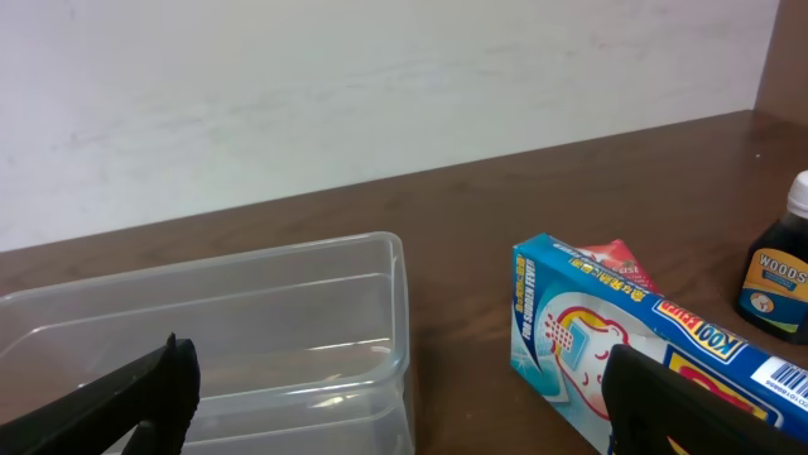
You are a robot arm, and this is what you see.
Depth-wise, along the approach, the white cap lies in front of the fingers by 6.0 in.
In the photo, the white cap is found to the right of the gripper.
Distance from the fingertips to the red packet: 11.5 in.
